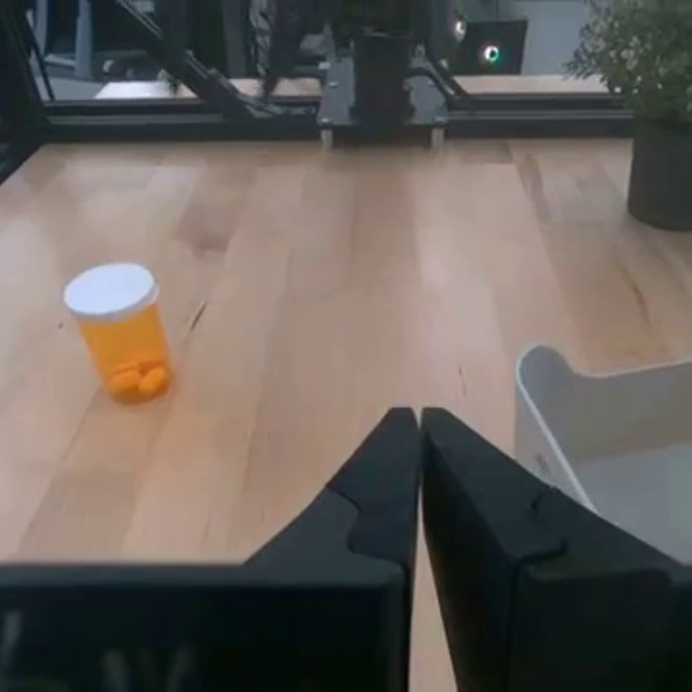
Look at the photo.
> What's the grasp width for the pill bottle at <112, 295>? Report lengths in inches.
1.5 in
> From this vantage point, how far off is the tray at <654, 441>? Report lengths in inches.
12.1 in
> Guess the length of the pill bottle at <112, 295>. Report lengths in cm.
7.6 cm
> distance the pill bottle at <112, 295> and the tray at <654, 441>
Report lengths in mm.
282 mm
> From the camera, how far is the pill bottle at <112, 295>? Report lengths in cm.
31.6 cm
